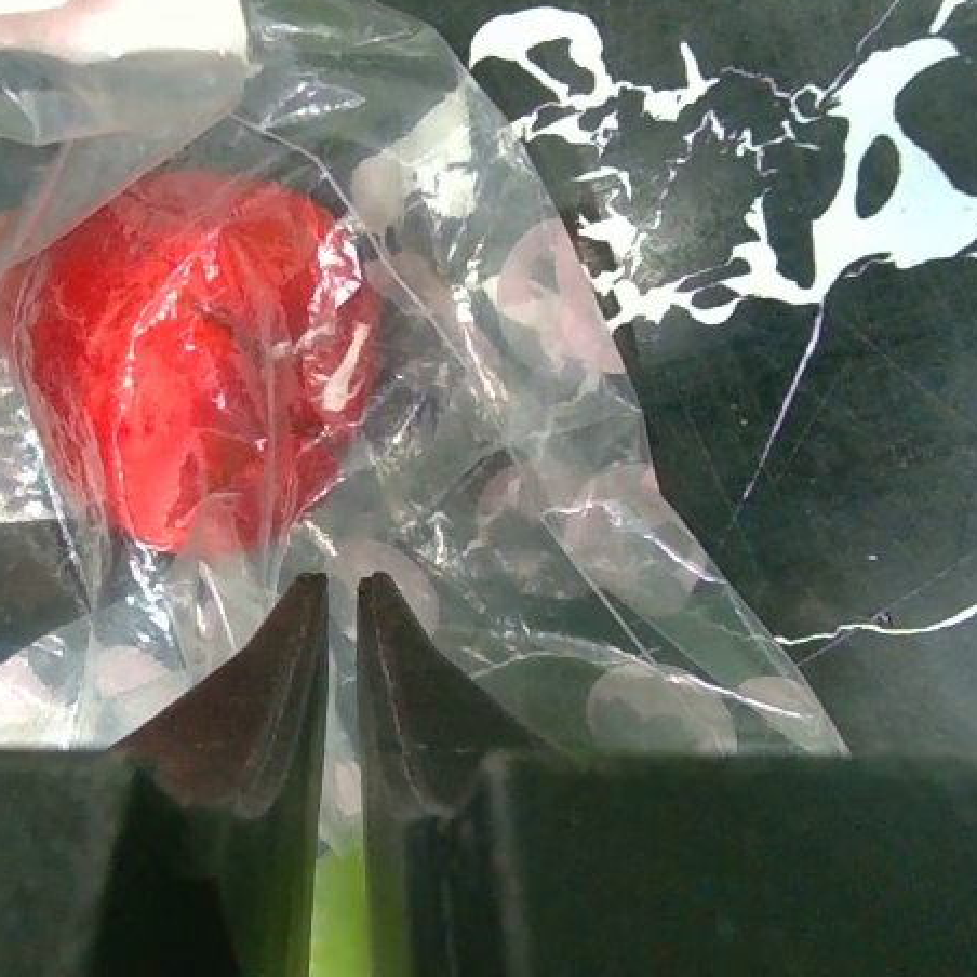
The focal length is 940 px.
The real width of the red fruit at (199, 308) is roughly 2 inches.
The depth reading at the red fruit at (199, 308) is 5 inches.
